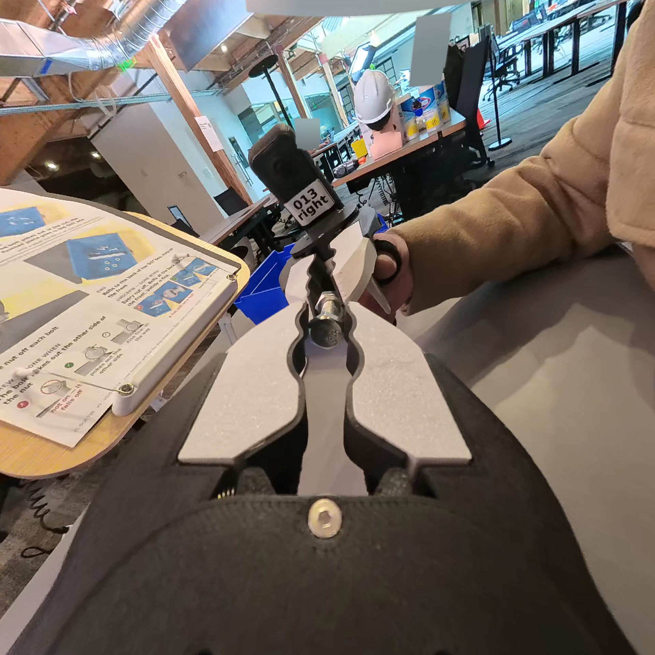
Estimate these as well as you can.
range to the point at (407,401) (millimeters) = 76
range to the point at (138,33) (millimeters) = 3021
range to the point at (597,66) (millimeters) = 3718
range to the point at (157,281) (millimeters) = 353
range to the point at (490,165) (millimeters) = 2830
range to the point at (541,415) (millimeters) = 247
